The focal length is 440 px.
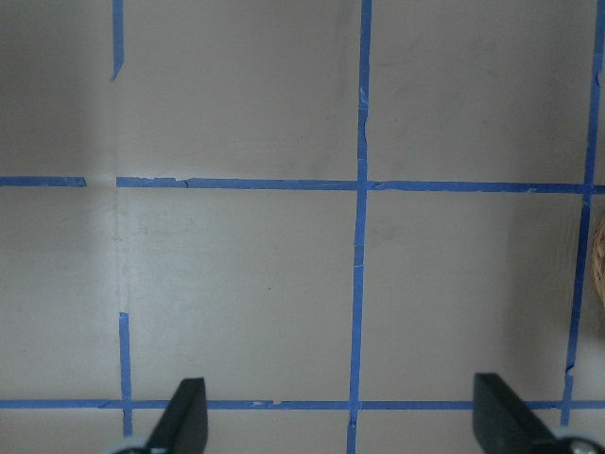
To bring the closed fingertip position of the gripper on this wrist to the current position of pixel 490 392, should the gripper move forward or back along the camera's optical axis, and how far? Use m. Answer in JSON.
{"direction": "back", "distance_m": 0.028}

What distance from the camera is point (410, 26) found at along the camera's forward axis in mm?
431

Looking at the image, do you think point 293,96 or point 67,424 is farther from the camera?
point 67,424

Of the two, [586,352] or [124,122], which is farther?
[586,352]

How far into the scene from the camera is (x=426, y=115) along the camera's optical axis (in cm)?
44.3

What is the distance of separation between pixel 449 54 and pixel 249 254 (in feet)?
0.933

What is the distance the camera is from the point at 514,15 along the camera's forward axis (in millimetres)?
432

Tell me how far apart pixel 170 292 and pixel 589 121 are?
0.466 metres

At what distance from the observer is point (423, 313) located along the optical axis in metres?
0.468

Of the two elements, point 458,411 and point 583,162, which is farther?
point 458,411

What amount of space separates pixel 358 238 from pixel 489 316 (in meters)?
0.164

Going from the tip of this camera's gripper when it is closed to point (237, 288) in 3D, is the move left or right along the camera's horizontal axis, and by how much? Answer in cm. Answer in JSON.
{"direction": "left", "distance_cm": 8.2}

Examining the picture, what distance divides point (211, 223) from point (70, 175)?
5.85 inches

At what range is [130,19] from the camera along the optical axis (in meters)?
0.425

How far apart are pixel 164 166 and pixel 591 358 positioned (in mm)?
501

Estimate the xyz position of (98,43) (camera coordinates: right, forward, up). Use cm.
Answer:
(-20.0, 42.7, 17.8)

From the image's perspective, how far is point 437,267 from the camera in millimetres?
462

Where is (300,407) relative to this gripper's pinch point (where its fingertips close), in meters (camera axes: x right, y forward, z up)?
(-0.016, 0.318, -0.138)

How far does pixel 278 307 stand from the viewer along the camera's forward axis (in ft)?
1.521

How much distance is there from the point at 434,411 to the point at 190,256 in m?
0.313

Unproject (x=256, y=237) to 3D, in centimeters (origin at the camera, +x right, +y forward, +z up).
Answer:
(-4.9, 45.4, -1.1)

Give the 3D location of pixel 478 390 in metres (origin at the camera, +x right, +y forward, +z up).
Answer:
(0.056, 0.140, -0.052)

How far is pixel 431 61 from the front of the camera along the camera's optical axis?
0.436m

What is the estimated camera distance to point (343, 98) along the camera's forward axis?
0.439 metres

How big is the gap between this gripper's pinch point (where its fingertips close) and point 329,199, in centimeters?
30.3
